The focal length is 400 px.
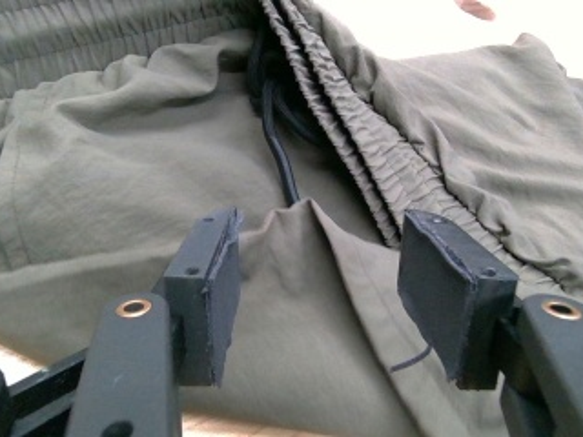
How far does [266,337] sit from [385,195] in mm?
88

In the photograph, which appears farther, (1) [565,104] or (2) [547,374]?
(1) [565,104]

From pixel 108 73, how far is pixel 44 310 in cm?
14.3

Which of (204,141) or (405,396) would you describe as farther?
(204,141)

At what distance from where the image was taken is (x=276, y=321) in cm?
13.4

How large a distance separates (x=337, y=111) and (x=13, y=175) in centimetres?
13.5

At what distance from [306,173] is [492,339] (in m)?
0.144

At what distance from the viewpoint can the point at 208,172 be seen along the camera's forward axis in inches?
7.02

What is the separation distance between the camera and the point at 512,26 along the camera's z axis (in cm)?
39.9

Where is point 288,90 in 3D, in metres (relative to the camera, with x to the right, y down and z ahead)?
(-0.002, -0.071, 0.218)

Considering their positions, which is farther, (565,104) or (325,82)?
(565,104)

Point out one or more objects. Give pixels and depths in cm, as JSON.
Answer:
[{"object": "dark drawstring", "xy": [283, 159], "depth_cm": 18.8}, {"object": "gathered elastic waistband", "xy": [372, 155], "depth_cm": 18.4}]

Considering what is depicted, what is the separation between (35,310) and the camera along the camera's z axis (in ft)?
0.370

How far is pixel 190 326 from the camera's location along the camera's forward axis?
0.233 ft

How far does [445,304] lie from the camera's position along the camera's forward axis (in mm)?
78

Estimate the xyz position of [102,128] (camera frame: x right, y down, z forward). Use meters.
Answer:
(-0.085, -0.041, 0.177)

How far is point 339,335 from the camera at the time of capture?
0.138 metres

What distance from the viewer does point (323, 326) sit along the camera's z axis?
13.9cm
